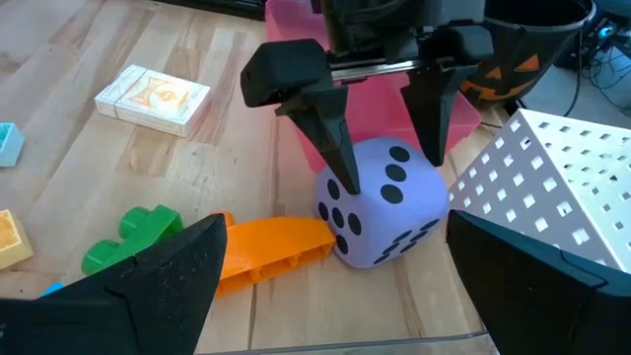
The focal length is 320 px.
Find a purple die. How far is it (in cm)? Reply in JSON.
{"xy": [380, 220], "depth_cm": 22.5}
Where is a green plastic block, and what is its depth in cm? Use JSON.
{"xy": [148, 226], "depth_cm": 22.6}
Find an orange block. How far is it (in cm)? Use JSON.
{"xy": [279, 243], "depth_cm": 24.0}
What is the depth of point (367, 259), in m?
0.247
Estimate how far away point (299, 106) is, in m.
0.200
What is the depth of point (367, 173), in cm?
23.8
